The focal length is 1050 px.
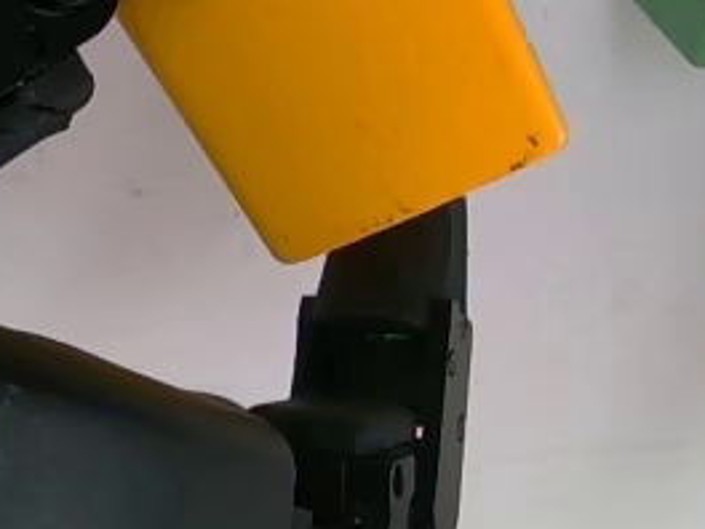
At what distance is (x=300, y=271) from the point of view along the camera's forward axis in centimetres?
36.6

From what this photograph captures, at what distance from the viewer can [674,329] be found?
1.486ft

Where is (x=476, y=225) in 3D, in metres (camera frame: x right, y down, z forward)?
(0.042, -0.014, 0.376)

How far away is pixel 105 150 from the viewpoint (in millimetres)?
309

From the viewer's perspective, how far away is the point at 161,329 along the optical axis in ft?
1.215

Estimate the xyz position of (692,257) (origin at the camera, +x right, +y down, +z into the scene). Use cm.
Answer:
(12.9, -0.4, 42.5)

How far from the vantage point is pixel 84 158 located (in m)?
0.310

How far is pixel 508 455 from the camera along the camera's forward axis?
1.586 ft

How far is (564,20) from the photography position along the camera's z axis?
32.6 centimetres

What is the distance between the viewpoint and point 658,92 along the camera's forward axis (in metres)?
0.359

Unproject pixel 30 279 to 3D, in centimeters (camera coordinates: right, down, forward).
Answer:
(-10.6, 0.5, 33.9)

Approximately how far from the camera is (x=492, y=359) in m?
0.432
